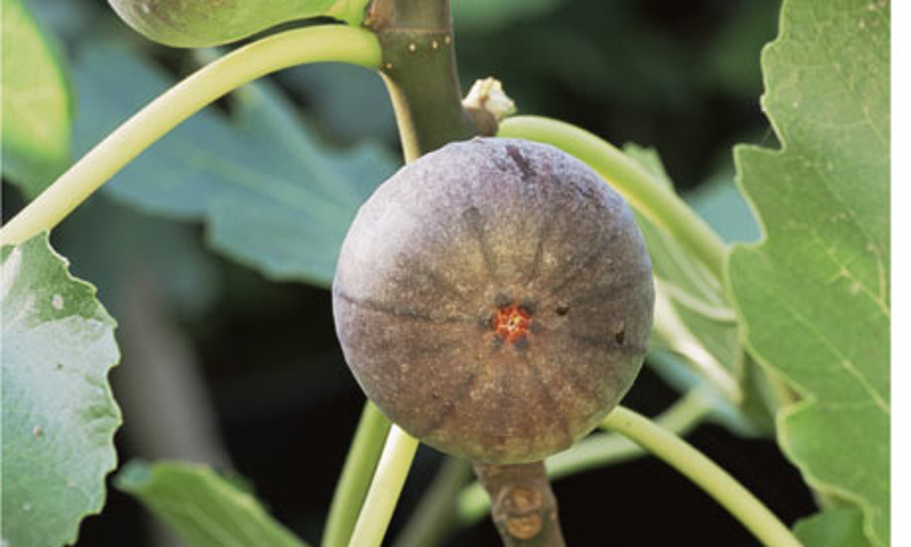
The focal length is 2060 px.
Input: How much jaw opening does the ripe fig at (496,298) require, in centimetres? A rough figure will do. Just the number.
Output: 5
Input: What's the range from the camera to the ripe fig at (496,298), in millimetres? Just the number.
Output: 303
